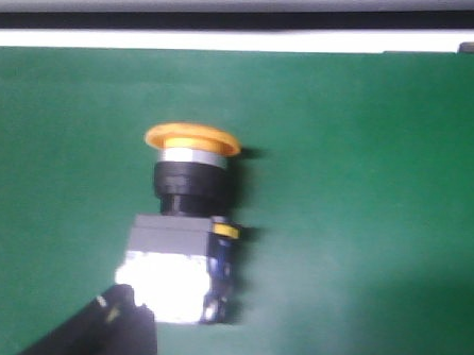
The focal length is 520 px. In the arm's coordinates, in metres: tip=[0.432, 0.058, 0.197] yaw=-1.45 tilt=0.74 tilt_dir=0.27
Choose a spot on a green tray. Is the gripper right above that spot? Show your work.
Green tray: pixel (393, 167)
Where the gripper would land: (353, 344)
Offset right in the image ≈ 0.022 m
Offset up in the image ≈ 0.071 m
Image right, in the arm's axes = (cos(yaw), sin(yaw)) = (cos(-1.45), sin(-1.45)) = (0.121, -0.993)
Image up, in the arm's axes = (-sin(yaw), cos(yaw)) = (0.993, 0.121)
Move = offset right × image right + offset up × image up = 0.022 × (0.121, -0.993) + 0.071 × (0.993, 0.121) = (0.073, -0.013) m
New position = tip + move = (0.432, 0.058) + (0.073, -0.013) = (0.505, 0.045) m
Distance to move = √(0.073² + (-0.013)²) = 0.074 m
Lined up (within 0.02 m)? 0.074 ≥ 0.02, so no
